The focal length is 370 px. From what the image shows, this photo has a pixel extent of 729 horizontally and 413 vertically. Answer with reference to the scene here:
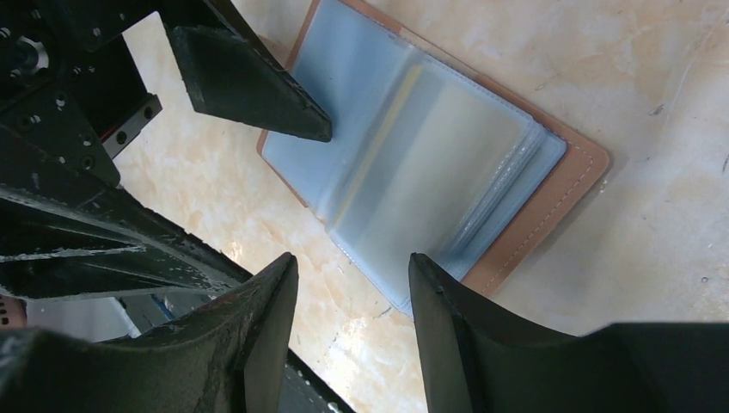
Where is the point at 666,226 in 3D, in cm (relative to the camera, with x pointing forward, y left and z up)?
(11.6, -9.6, -0.6)

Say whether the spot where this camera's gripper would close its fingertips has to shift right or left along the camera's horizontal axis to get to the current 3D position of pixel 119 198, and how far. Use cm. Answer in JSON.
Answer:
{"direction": "left", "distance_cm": 6.6}

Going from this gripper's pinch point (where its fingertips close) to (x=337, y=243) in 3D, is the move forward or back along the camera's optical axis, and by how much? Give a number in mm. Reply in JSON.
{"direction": "forward", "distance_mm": 42}

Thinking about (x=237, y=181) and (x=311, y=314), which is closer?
(x=311, y=314)

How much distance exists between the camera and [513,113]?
13.3cm

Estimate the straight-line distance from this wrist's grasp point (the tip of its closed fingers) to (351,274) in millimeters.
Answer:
53

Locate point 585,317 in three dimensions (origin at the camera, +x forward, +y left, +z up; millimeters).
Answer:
(132, -79, -39)

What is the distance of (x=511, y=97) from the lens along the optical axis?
0.464 ft

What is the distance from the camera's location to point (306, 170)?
0.667ft

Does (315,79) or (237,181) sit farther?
(237,181)

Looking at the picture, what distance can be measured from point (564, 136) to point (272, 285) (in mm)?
111

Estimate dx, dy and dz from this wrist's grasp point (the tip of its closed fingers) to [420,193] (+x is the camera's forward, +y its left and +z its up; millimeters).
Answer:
(8, -27, 27)

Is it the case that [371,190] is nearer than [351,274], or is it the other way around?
[371,190]

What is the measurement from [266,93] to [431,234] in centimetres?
10.1

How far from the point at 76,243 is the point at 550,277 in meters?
0.161

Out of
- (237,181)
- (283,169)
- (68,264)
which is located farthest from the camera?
(237,181)

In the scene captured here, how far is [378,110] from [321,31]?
0.058 m

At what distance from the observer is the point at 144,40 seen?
0.324 m

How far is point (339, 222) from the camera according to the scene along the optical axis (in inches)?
7.39

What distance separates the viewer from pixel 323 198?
195 millimetres

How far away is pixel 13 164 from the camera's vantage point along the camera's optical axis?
0.298ft

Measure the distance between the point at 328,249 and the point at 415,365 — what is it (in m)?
0.075

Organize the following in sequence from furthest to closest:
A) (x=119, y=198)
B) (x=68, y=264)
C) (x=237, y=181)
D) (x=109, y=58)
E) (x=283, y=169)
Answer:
(x=237, y=181) > (x=283, y=169) > (x=109, y=58) > (x=68, y=264) > (x=119, y=198)

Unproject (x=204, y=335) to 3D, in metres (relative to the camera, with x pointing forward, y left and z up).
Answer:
(0.069, 0.030, -0.024)

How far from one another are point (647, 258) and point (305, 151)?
0.515 feet

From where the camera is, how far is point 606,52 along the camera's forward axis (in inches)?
4.79

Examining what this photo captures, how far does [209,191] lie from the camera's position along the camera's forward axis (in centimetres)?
27.9
